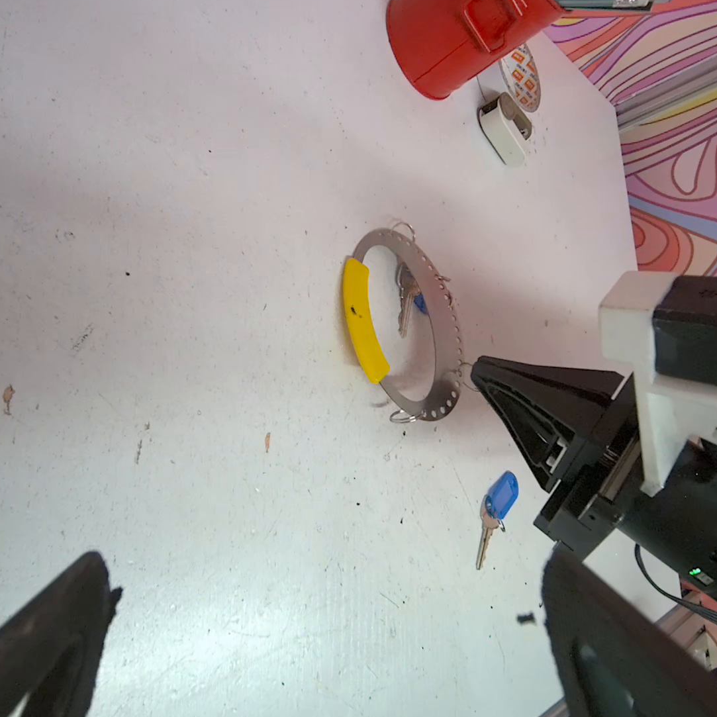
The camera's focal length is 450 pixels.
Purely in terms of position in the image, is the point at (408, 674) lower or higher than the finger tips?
In the image, the point at (408, 674) appears lower than the finger tips.
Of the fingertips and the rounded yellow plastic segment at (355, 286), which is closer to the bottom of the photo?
The fingertips are closer to the bottom edge than the rounded yellow plastic segment at (355, 286).
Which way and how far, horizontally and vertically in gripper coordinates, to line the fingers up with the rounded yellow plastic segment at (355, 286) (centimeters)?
Aligning the claw with the rounded yellow plastic segment at (355, 286) in the gripper's own frame takes 2.3 centimeters to the right and 2.3 centimeters down.
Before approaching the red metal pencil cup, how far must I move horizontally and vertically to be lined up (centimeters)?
Adjust 11.3 centimeters to the right and 13.9 centimeters up.
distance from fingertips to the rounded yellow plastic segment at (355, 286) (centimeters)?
The gap is 21.9 centimeters.
